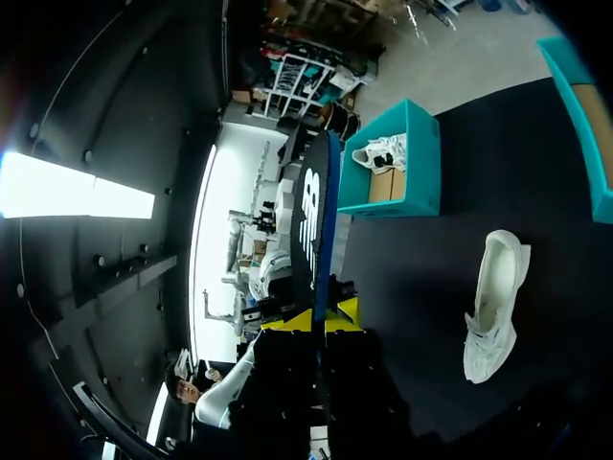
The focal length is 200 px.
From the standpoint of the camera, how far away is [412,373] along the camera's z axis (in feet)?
1.363

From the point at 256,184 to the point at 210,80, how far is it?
8.288ft

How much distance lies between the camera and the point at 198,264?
4148mm

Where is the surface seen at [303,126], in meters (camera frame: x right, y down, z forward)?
(-0.300, -2.008, 3.280)

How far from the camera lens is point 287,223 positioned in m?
2.075

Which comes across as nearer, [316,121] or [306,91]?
[306,91]

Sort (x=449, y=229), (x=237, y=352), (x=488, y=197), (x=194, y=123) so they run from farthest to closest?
(x=237, y=352), (x=194, y=123), (x=449, y=229), (x=488, y=197)

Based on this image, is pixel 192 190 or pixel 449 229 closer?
pixel 449 229

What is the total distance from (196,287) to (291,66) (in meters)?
5.047

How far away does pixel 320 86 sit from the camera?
3.009m

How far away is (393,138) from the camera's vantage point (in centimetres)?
54.0

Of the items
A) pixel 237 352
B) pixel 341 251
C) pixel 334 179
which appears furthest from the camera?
pixel 237 352

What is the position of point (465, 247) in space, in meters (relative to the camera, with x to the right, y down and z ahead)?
(0.329, 0.026, 0.370)

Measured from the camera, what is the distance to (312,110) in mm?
3904

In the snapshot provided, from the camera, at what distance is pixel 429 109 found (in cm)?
136.1

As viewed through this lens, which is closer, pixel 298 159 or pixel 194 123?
pixel 298 159

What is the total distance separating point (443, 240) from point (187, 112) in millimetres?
5186

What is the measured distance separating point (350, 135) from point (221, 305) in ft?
15.172

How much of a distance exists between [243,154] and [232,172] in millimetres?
493

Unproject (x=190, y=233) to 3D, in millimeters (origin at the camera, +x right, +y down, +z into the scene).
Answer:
(-3042, -65, 4035)

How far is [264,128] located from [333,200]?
5.114 m

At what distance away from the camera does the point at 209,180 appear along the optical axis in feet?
13.396

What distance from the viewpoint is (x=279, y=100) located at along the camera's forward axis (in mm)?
3661
